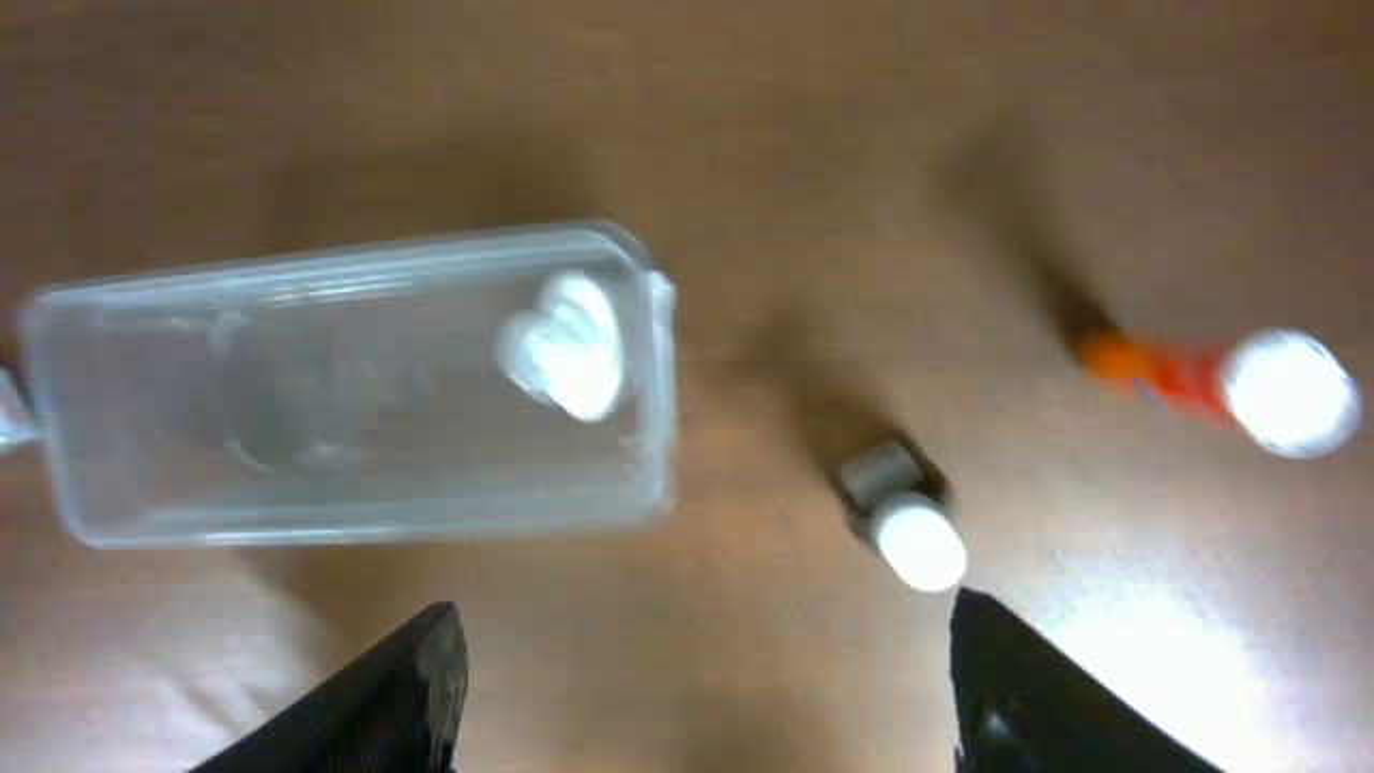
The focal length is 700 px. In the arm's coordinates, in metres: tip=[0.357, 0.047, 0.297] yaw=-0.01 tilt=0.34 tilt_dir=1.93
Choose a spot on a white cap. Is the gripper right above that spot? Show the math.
White cap: pixel (917, 540)
Where the gripper would land: (752, 387)
Gap right in the image ≈ 0.071 m
Gap up in the image ≈ -0.049 m
Image right, in the arm's axes = (cos(yaw), sin(yaw)) = (cos(-0.01), sin(-0.01)) = (1.000, -0.010)
Image up, in the arm's axes = (-sin(yaw), cos(yaw)) = (0.010, 1.000)
Move = gap right × image right + gap up × image up = 0.071 × (1.000, -0.010) + (-0.049) × (0.010, 1.000) = (0.071, -0.050) m
Target = tip + move = (0.357, 0.047) + (0.071, -0.050) = (0.428, -0.003) m
Length of the move = √(0.071² + (-0.050)²) = 0.087 m
Lined up (within 0.02 m)? 0.087 ≥ 0.02, so no
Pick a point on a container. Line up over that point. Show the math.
Container: pixel (383, 394)
Where the gripper would land: (752, 387)
Gap right in the image ≈ -0.228 m
Gap up in the image ≈ -0.009 m
Image right, in the arm's axes = (cos(yaw), sin(yaw)) = (cos(-0.01), sin(-0.01)) = (1.000, -0.010)
Image up, in the arm's axes = (-sin(yaw), cos(yaw)) = (0.010, 1.000)
Move = gap right × image right + gap up × image up = -0.228 × (1.000, -0.010) + (-0.009) × (0.010, 1.000) = (-0.228, -0.007) m
Target = tip + move = (0.357, 0.047) + (-0.228, -0.007) = (0.129, 0.040) m
Length of the move = √((-0.228)² + (-0.007)²) = 0.228 m
Lined up to begin with (within 0.02 m)? 0.228 ≥ 0.02, so no
